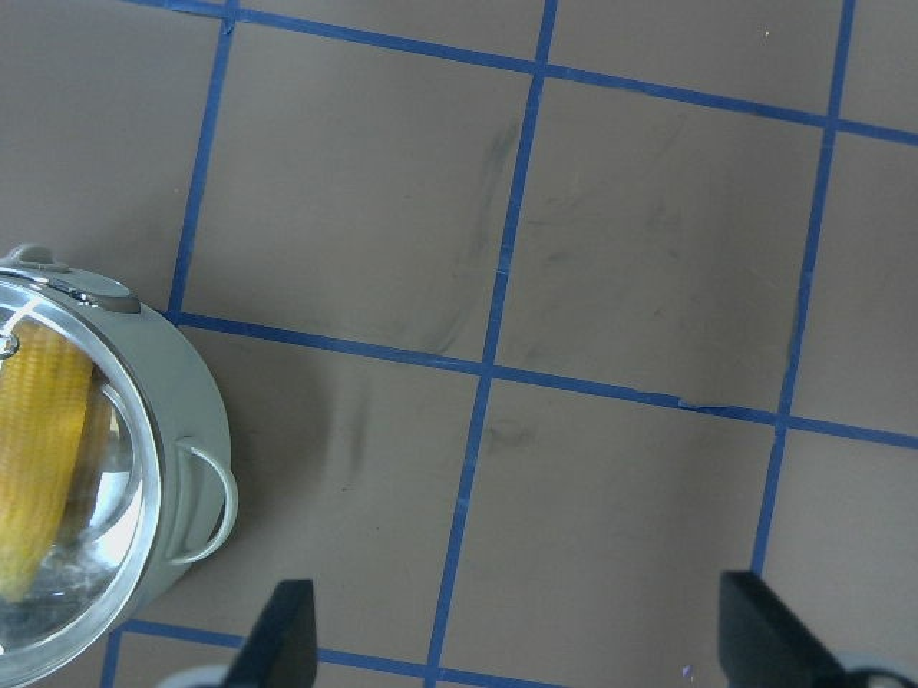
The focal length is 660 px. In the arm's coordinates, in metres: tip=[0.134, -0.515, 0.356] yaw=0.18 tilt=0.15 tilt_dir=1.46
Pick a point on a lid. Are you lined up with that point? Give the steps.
Lid: pixel (78, 436)
Spot straight below the gripper: (461, 441)
Error right in the image ≈ -0.254 m
Error up in the image ≈ 0.016 m
Image right, in the arm's axes = (cos(yaw), sin(yaw)) = (cos(0.18), sin(0.18)) = (0.984, 0.179)
Image up, in the arm's axes = (-sin(yaw), cos(yaw)) = (-0.179, 0.984)
Move = error right · image right + error up · image up = -0.254 · (0.984, 0.179) + 0.016 · (-0.179, 0.984) = (-0.253, -0.030) m
Goal = tip + move = (0.134, -0.515) + (-0.253, -0.030) = (-0.119, -0.545) m
Length of the move = √((-0.253)² + (-0.030)²) = 0.255 m
Lined up (within 0.02 m)? 0.255 ≥ 0.02, so no
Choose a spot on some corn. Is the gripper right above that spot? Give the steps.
Corn: pixel (46, 380)
Spot straight below the gripper: (461, 441)
Error right in the image ≈ -0.260 m
Error up in the image ≈ 0.052 m
Image right, in the arm's axes = (cos(yaw), sin(yaw)) = (cos(0.18), sin(0.18)) = (0.984, 0.179)
Image up, in the arm's axes = (-sin(yaw), cos(yaw)) = (-0.179, 0.984)
Move = error right · image right + error up · image up = -0.260 · (0.984, 0.179) + 0.052 · (-0.179, 0.984) = (-0.265, 0.005) m
Goal = tip + move = (0.134, -0.515) + (-0.265, 0.005) = (-0.131, -0.510) m
Length of the move = √((-0.265)² + 0.005²) = 0.265 m
Lined up (within 0.02 m)? 0.265 ≥ 0.02, so no
